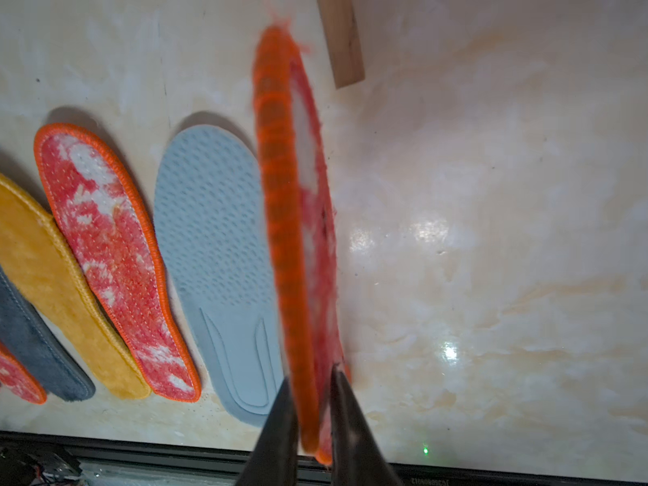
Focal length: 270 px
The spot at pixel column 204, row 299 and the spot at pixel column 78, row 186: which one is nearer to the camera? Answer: the spot at pixel column 78, row 186
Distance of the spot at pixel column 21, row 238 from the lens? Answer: 18.5 centimetres
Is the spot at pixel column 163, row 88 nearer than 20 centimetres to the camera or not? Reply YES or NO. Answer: YES
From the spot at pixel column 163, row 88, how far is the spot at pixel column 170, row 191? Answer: 5.3 centimetres
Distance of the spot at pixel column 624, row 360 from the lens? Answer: 17.7 centimetres
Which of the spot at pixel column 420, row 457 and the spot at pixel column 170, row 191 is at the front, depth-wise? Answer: the spot at pixel column 170, row 191
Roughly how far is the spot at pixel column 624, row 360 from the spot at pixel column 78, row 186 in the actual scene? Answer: 34.9 centimetres
